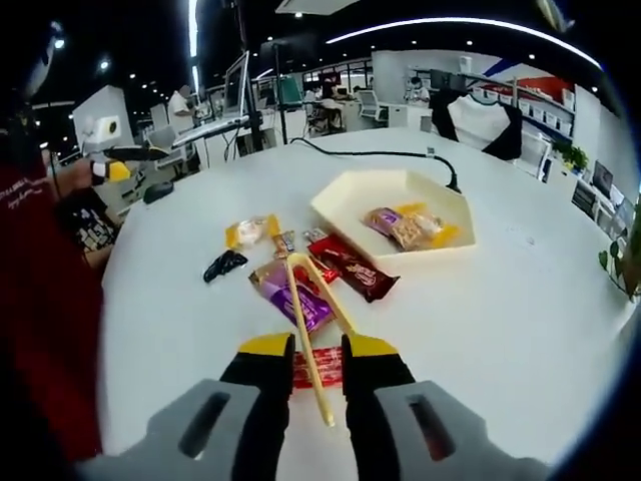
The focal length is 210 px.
The spot at pixel [446, 307]: less than 9 cm from camera?
no
Do you think the spot at pixel [429, 238] or the spot at pixel [227, 330] is closer to the camera?
The spot at pixel [227, 330], by the look of it.
which is nearer, the spot at pixel [297, 186] or the spot at pixel [282, 301]
The spot at pixel [282, 301] is in front.
Depth estimate for the spot at pixel [455, 251], please.
17.2 cm or so.
Depth estimate for the spot at pixel [403, 118], please.
260.6 cm, roughly.
How much is the distance from the spot at pixel [282, 301] to the spot at pixel [403, 118]?
Roughly 333.2 cm.
how far between the spot at pixel [446, 307] and the spot at pixel [227, 330]
They're about 19.5 cm apart.
